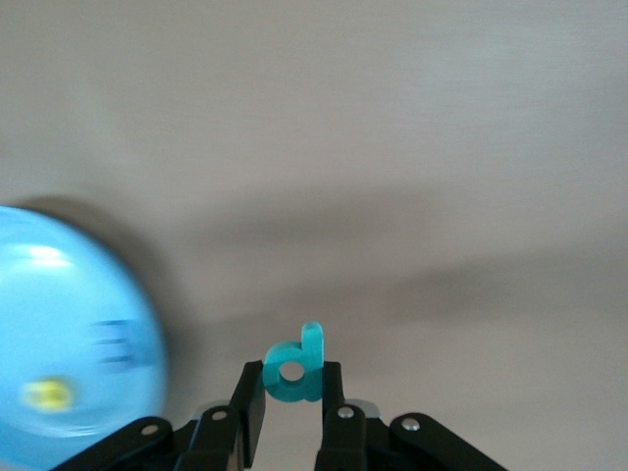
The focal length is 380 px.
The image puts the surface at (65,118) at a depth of 226 millimetres.
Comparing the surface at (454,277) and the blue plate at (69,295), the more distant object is the blue plate at (69,295).
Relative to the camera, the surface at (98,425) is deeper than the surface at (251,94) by 64 millimetres.
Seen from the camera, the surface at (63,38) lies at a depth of 215 millimetres.
